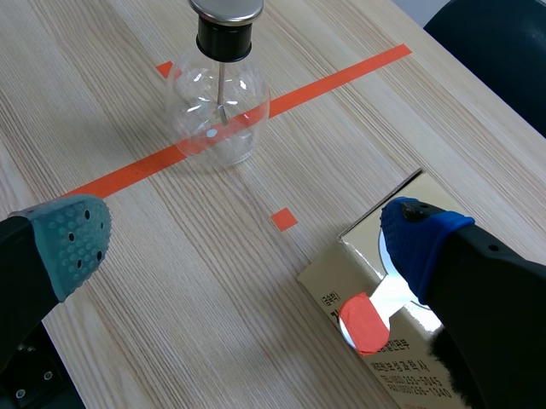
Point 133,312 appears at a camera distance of 26.1 centimetres.
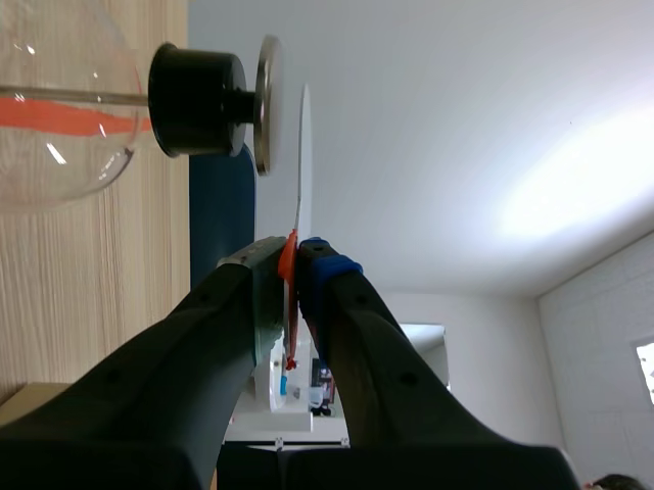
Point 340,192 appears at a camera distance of 175.8 centimetres.
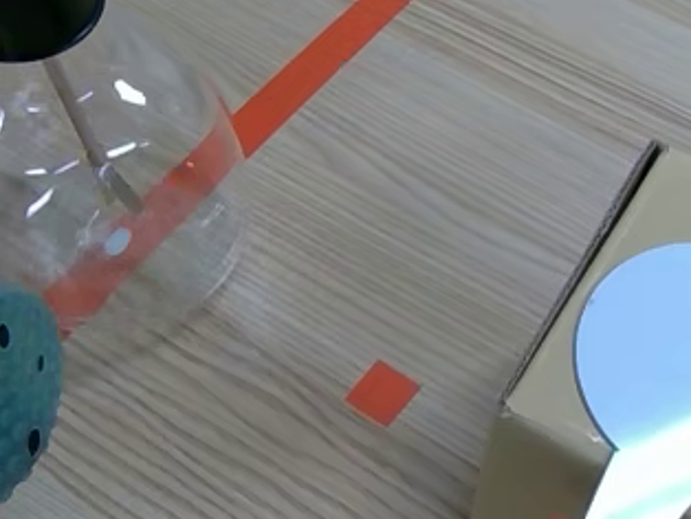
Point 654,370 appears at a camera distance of 19.0 centimetres.
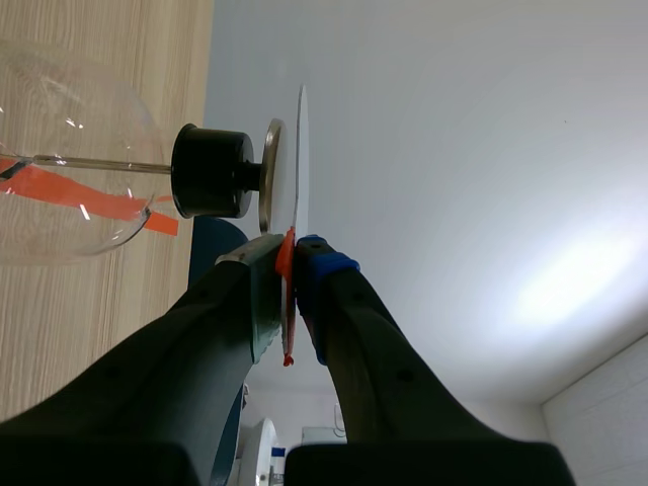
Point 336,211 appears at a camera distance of 141.3 centimetres.
